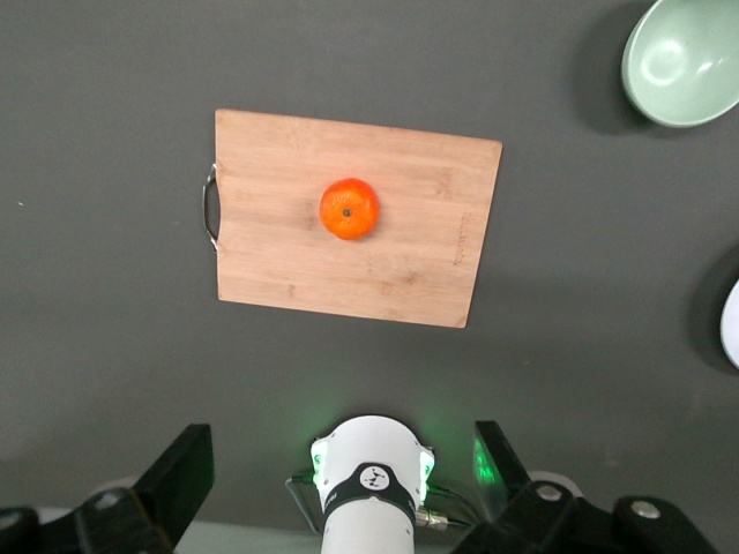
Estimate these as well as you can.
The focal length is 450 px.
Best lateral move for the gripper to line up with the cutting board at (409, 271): right.
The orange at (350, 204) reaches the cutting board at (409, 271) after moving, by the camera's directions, 71 mm right, 71 mm down and 84 mm forward.
